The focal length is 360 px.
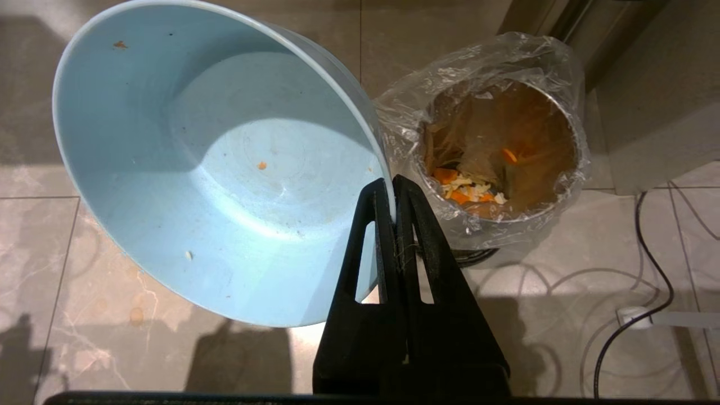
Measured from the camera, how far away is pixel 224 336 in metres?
0.67

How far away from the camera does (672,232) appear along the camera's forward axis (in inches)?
26.91

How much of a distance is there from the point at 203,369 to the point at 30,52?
2.950 feet

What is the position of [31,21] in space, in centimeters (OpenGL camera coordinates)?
(-84.2, 47.6, -92.1)

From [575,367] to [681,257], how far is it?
300mm

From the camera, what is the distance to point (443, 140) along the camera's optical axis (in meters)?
0.53

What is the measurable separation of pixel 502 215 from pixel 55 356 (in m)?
0.84

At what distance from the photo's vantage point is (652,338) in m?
0.63

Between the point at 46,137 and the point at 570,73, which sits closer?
the point at 570,73

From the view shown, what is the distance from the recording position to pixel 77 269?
0.73 m

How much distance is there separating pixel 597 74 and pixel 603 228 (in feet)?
0.95

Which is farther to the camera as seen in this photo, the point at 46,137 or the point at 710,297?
the point at 46,137

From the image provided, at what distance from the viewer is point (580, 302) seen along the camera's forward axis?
0.66 m

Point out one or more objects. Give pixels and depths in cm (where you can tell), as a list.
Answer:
- pale marble-patterned floor tiles [562, 314]: 65.0 cm
- black cable [661, 272]
- crinkled clear plastic bag [501, 141]
- small round light-blue bowl [214, 162]

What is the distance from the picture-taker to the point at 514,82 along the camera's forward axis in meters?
0.44

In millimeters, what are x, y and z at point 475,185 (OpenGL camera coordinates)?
(221, 38, -683)

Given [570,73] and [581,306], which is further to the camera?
[581,306]

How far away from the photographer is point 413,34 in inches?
33.23
